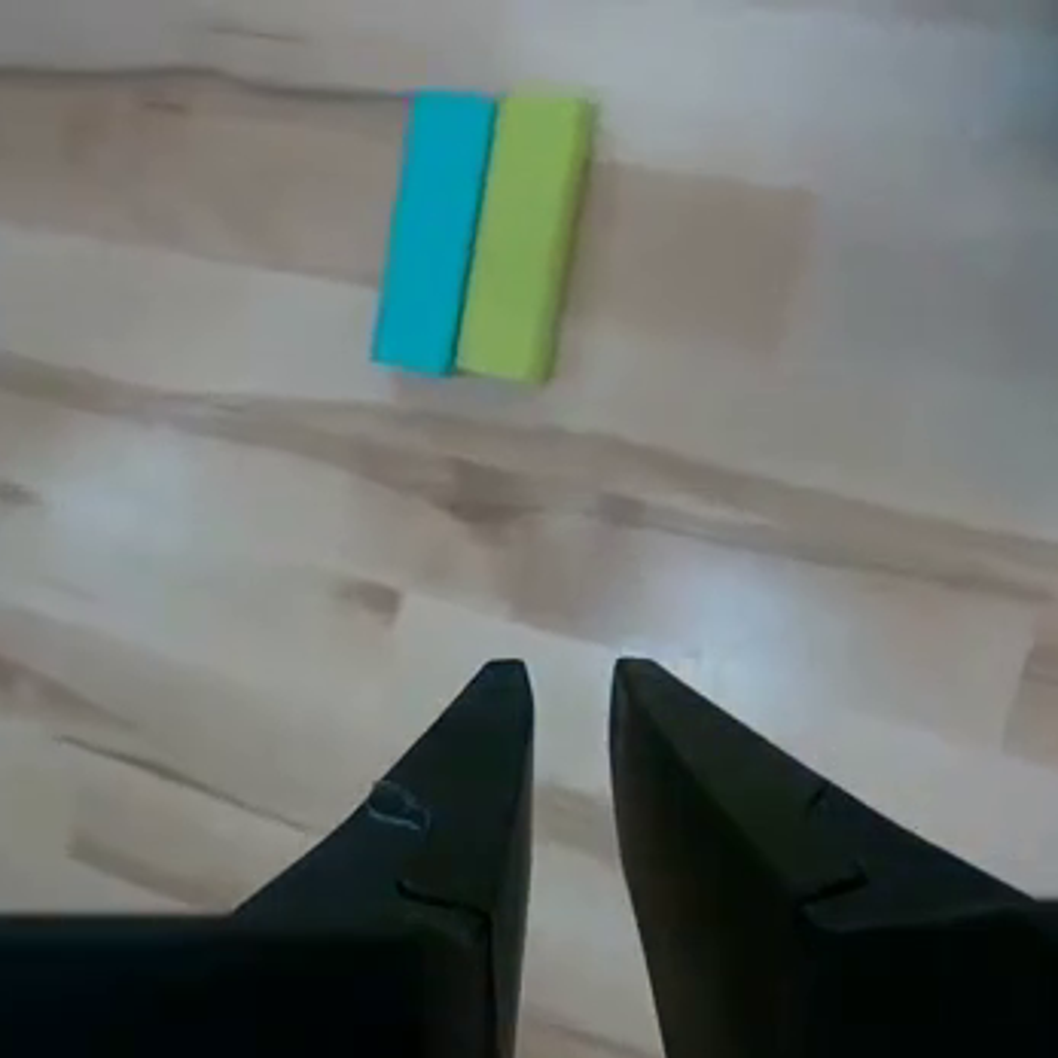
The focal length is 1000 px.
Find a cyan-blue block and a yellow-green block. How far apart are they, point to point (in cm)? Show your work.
Cyan-blue block: pixel (449, 132), depth: about 27.1 cm
Yellow-green block: pixel (544, 132), depth: about 26.3 cm
Difference across the image: about 2.6 cm
Depth difference = 27.1 - 26.3 = 0.8 cm
Straight-line distance = sqrt(difference across the image^2 + depth difference^2) = sqrt(2.6^2 + 0.8^2) = 2.7 cm
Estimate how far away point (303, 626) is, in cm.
32.0
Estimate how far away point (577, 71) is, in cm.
27.2
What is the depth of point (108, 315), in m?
0.331
